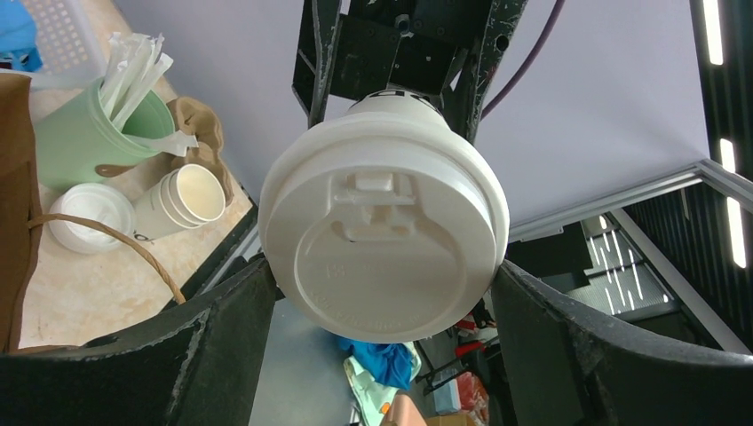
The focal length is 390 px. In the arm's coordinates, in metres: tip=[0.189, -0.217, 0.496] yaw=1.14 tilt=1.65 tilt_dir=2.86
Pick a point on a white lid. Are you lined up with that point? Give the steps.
White lid: at (385, 221)
Going straight down, the gripper lands at: (382, 262)
Error right in the image ≈ -0.024 m
Error up in the image ≈ -0.009 m, after correcting for the viewing angle (in raw pixels, the point is above the landing spot)
Image right, in the arm's axes = (cos(yaw), sin(yaw)) = (cos(1.14), sin(1.14)) = (0.418, 0.909)
Image up, in the arm's axes = (-sin(yaw), cos(yaw)) = (-0.909, 0.418)
Move = error right × image right + error up × image up = -0.024 × (0.418, 0.909) + (-0.009) × (-0.909, 0.418) = (-0.002, -0.026) m
Goal = tip + move = (0.189, -0.217) + (-0.002, -0.026) = (0.187, -0.243) m
Length of the move = √((-0.002)² + (-0.026)²) = 0.026 m
Lined up (within 0.02 m)? 0.026 ≥ 0.02, so no
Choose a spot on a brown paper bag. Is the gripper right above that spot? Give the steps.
Brown paper bag: at (19, 188)
Going straight down, the gripper lands at: (382, 262)
Error right in the image ≈ -0.088 m
Error up in the image ≈ 0.075 m
Image right, in the arm's axes = (cos(yaw), sin(yaw)) = (cos(1.14), sin(1.14)) = (0.418, 0.909)
Image up, in the arm's axes = (-sin(yaw), cos(yaw)) = (-0.909, 0.418)
Move = error right × image right + error up × image up = -0.088 × (0.418, 0.909) + 0.075 × (-0.909, 0.418) = (-0.105, -0.049) m
Goal = tip + move = (0.189, -0.217) + (-0.105, -0.049) = (0.084, -0.266) m
Length of the move = √((-0.105)² + (-0.049)²) = 0.116 m
Lined up (within 0.02 m)? 0.116 ≥ 0.02, so no
